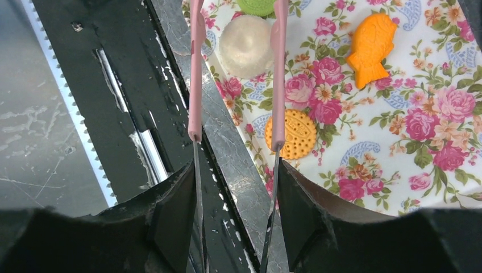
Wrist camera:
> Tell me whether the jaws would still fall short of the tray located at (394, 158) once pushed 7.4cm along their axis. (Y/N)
N.
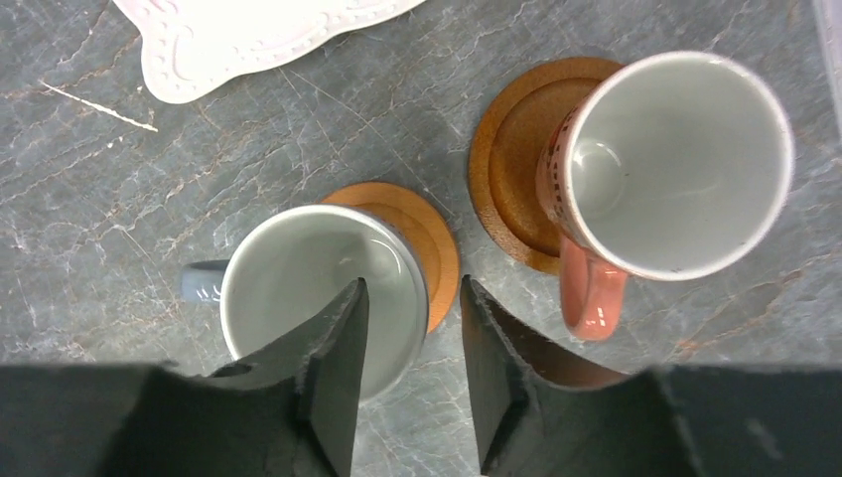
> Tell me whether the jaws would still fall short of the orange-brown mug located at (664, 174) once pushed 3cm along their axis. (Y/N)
Y.
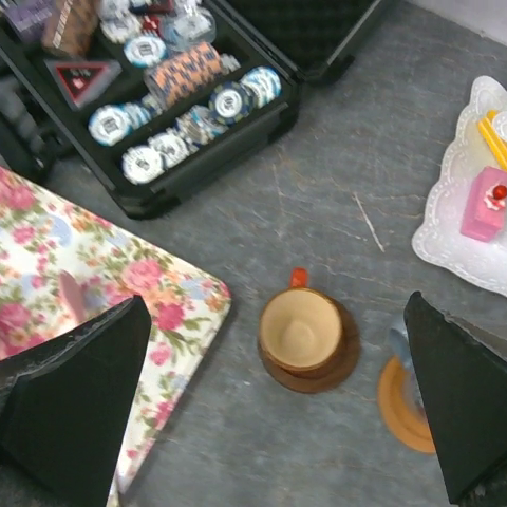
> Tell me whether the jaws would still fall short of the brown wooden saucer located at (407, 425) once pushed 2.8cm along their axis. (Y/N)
Y.
